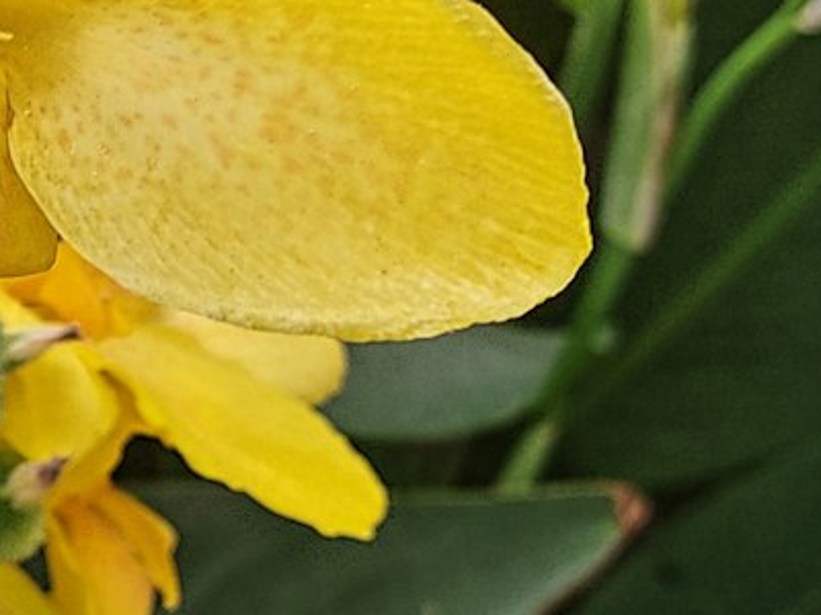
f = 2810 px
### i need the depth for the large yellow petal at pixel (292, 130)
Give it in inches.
10.8

